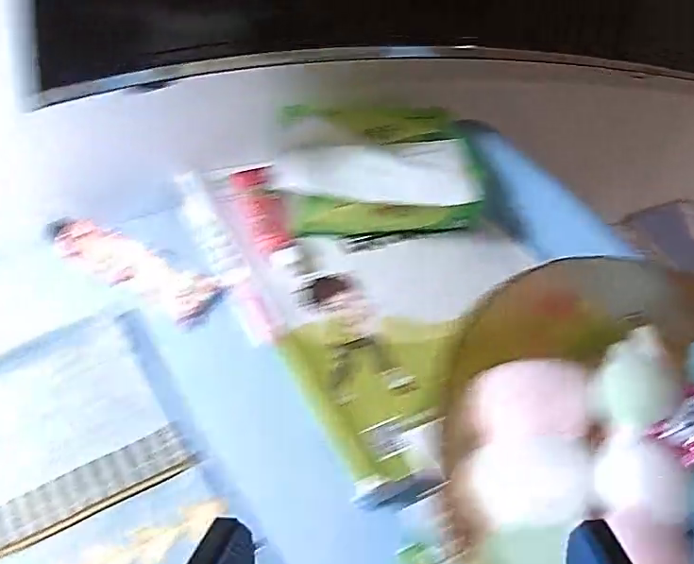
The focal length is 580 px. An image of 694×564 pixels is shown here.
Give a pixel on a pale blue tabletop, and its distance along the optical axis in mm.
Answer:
[275,445], 291 mm

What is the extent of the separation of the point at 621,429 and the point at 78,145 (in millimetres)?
377

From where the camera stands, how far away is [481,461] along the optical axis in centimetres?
18.1

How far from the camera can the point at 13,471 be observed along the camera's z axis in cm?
25.6

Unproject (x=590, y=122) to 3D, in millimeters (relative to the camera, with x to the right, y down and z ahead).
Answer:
(280, -198, 630)

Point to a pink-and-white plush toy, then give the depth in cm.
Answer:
(539, 445), 17.7 cm

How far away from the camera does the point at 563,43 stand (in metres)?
0.379

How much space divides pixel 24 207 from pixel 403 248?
27.8cm

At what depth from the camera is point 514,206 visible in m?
0.409

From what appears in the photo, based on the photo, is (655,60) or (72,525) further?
(655,60)

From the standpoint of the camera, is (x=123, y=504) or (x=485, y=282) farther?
(x=485, y=282)

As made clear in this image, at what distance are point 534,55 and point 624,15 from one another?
93mm

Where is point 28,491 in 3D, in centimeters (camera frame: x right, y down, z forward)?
(-16.5, 9.8, 25.0)

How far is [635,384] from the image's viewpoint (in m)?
0.173

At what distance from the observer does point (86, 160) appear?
385 millimetres

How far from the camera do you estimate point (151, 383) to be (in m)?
0.309

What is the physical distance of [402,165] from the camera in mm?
358

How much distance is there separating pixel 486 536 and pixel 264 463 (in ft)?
0.484

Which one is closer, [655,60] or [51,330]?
[51,330]
